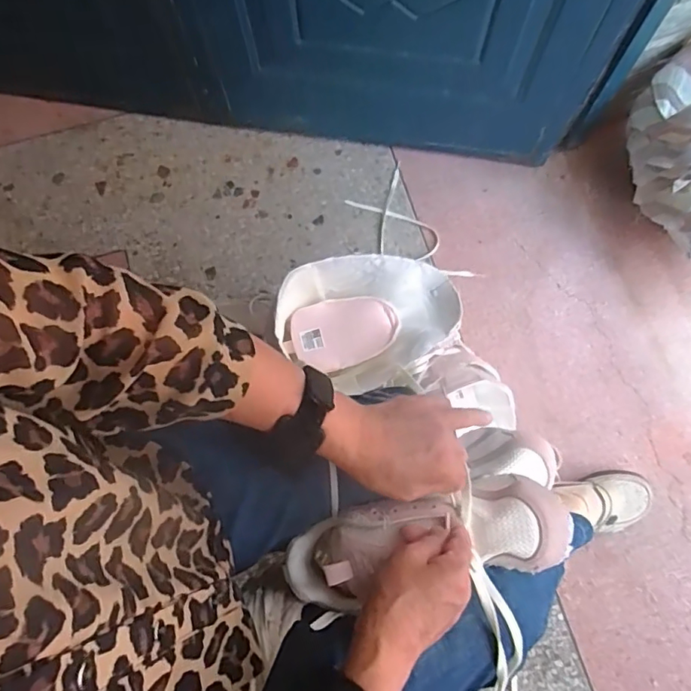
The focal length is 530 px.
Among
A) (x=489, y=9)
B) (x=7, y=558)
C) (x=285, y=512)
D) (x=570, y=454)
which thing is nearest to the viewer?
(x=7, y=558)

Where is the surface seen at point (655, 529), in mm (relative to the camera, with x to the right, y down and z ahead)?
(525, 312, 906)

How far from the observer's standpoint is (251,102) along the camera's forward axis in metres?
1.058

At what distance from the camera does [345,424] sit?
38.5 centimetres

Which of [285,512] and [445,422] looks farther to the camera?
[285,512]

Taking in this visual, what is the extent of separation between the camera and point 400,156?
108.3cm

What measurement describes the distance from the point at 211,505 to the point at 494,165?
91.6 centimetres

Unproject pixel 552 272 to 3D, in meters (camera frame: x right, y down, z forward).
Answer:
(0.401, -0.141, 1.034)

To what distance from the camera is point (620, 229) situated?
107.9 cm

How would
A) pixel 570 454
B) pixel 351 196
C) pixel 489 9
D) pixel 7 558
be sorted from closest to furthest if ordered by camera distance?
pixel 7 558 < pixel 489 9 < pixel 570 454 < pixel 351 196

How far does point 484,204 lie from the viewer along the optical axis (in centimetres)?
106.6

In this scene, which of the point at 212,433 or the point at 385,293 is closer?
the point at 212,433

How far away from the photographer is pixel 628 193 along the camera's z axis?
3.581ft

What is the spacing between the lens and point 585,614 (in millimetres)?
864

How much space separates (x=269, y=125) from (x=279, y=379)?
2.831 feet

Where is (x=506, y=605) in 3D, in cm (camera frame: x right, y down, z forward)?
(13.6, 22.0, 45.3)

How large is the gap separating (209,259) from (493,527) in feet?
2.501

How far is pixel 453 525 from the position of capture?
1.429 feet

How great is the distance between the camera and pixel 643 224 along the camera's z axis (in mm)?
1082

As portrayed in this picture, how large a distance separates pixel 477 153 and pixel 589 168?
0.243 metres

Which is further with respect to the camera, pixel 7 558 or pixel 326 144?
pixel 326 144

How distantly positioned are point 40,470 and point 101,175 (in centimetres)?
97.4

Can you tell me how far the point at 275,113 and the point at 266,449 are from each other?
80.7 centimetres
